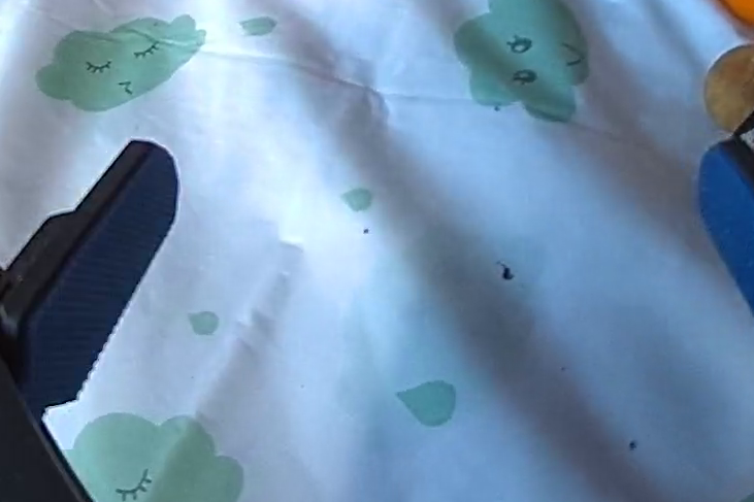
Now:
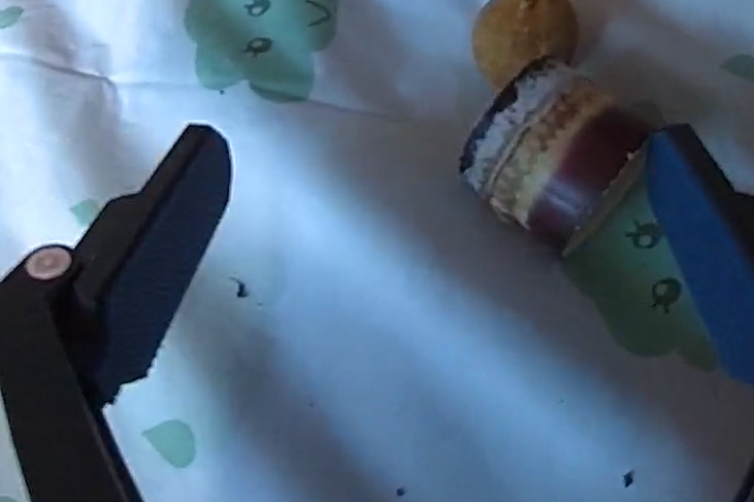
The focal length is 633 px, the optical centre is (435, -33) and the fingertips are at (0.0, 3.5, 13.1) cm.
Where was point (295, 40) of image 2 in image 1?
[557, 75]
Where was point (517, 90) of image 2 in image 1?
out of view
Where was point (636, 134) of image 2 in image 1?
out of view
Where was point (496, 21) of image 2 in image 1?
[730, 73]
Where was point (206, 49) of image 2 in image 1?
[479, 74]
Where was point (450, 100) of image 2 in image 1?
[681, 135]
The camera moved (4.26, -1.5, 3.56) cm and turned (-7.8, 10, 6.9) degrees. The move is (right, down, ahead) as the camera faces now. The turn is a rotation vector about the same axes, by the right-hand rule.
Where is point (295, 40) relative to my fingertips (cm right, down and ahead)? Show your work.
Match in image 1: (557, 75)
Lens distortion: small
With the camera's turn undone = (557, 75) rotated by (7.8, -10, -6.9) degrees = (451, -22)
Disparity in x = 451 - 295 = 156 px
Pixels from centre = 451 - 435 = 16 px
Depth = (focal length × move right - pixels from centre × move ahead) / disparity = (633 × 4.26 - 16 × 3.56) / 156 = (2696.58 - 56.96) / 156 = 2639.62 / 156 = 16.9 cm
Right of the camera = (x - centre x) × depth / focal length = (295 - 435) × 16.9 / 633 = -3.7 cm
Down from the camera = (y - centre y) × depth / focal length = (40 - (-33)) × 16.9 / 633 = 1.9 cm
From the fingertips = (right, down, depth) - fingertips = (-3.7, 1.9, 16.9) - (0.0, 3.5, 13.1) = (-3.7, -1.6, 3.8) cm
Would the fingertips close on that exact spot? no
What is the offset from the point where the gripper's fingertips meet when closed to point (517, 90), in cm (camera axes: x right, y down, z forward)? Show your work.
Match in image 1: out of view, so can't triangulate
Depth ≈ 12.2 cm
Right of the camera = (x - centre x) × depth / focal length = (517 - 435) × 12.2 / 633 = 1.6 cm
Down from the camera = (y - centre y) × depth / focal length = (90 - (-33)) × 12.2 / 633 = 2.4 cm
From the fingertips = (right, down, depth) - fingertips = (1.6, 2.4, 12.2) - (0.0, 3.5, 13.1) = (1.6, -1.1, -0.9) cm
Would the fingertips close on that exact spot? maybe
